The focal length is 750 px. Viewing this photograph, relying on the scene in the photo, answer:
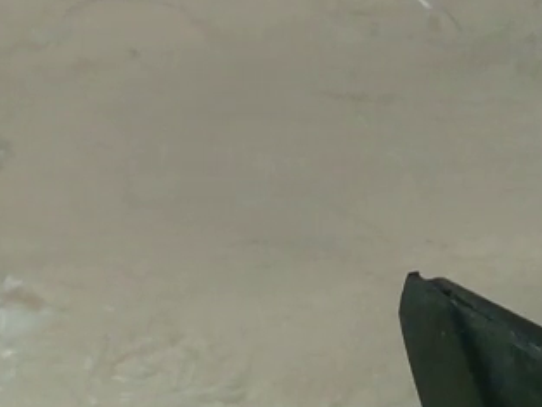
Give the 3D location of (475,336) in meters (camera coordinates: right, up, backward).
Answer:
(0.029, -0.019, -0.114)

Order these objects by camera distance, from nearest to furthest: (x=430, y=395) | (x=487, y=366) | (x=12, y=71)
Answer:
(x=487, y=366), (x=430, y=395), (x=12, y=71)

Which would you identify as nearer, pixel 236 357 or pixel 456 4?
pixel 236 357

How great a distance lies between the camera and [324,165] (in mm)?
352

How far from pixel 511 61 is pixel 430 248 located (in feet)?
0.314

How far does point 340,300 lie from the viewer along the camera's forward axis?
0.336 metres

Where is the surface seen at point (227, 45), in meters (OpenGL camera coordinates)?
(-0.022, 0.080, -0.377)

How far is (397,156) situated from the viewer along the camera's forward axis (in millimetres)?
348

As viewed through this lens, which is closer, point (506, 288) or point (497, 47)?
point (506, 288)

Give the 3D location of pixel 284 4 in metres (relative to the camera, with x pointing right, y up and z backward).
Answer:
(0.007, 0.101, -0.377)

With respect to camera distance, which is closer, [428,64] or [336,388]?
[336,388]

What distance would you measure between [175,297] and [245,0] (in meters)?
0.154

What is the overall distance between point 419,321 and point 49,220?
0.860 feet

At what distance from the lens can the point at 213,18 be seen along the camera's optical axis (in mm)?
382

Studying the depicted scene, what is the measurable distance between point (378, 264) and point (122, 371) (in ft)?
0.407

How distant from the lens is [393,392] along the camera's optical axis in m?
0.323

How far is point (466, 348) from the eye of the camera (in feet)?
0.386

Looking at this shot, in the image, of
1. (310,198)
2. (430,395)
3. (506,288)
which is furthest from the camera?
(310,198)

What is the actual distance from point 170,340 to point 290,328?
5.4 cm

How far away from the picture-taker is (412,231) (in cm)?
33.8

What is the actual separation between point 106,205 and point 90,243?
2.0 centimetres

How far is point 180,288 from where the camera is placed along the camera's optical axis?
0.348 meters

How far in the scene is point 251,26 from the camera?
14.85 inches
